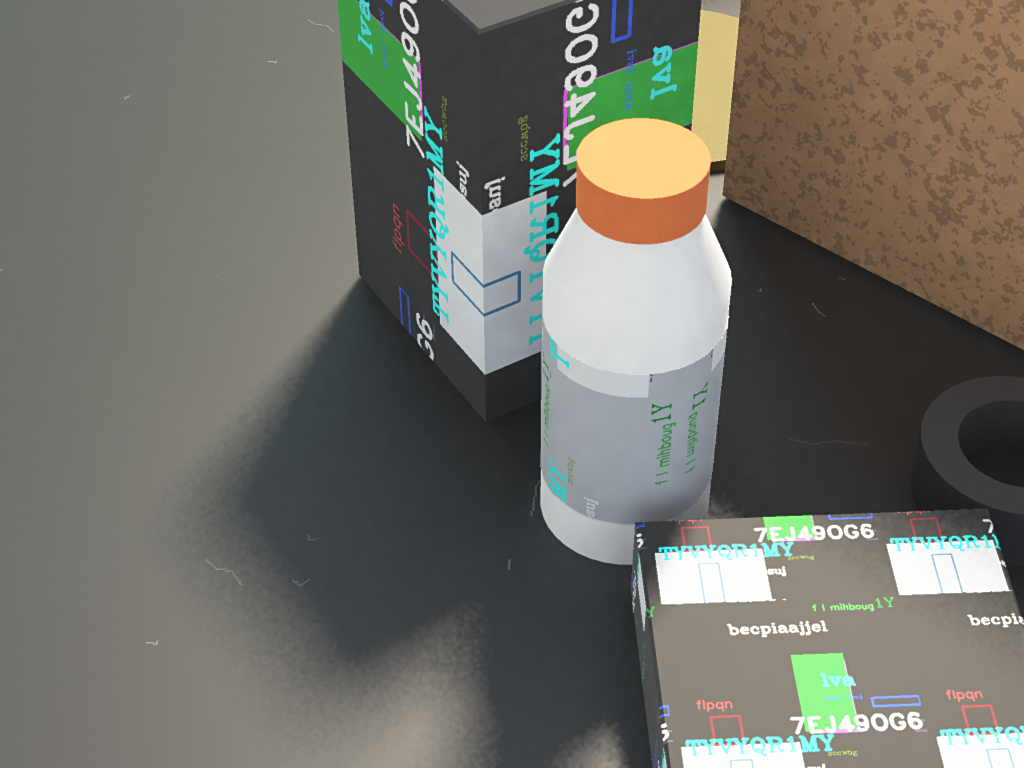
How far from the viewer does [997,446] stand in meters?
0.500

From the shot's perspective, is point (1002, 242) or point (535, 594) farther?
point (1002, 242)

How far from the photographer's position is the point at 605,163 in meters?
0.408

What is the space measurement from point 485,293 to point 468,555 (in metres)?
0.068

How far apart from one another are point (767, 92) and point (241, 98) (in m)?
0.187

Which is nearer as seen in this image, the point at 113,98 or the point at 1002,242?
the point at 1002,242

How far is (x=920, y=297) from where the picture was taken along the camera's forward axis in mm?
547

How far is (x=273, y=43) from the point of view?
64.9 cm

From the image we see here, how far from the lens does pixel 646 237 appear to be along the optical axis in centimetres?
40.6

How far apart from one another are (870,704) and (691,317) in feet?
0.314

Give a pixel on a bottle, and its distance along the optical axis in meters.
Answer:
[632,341], 0.418 meters

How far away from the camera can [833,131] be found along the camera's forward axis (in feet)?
1.753

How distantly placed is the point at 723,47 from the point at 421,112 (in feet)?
0.664

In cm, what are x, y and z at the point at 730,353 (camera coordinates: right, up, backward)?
(6.3, 0.9, -53.0)

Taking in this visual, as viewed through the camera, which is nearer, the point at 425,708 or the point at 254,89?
the point at 425,708

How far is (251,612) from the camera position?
46.1 centimetres

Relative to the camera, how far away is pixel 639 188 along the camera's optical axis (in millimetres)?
401

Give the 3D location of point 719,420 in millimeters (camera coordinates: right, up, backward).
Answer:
(58, -10, -510)
